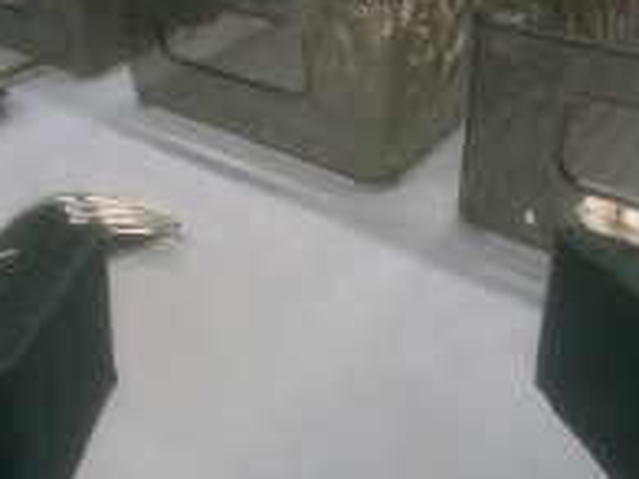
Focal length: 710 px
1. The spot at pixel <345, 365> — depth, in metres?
Looks like 0.214 m.
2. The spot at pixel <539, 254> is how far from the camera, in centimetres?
Looks like 25.2 cm.
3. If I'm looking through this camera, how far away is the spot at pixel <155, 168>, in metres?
It's roughly 0.303 m from the lens.
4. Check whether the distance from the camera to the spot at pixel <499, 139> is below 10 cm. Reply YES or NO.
NO
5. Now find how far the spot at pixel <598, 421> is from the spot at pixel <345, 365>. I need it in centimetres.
It's about 12.8 cm.
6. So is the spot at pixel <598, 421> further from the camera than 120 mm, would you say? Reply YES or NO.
NO
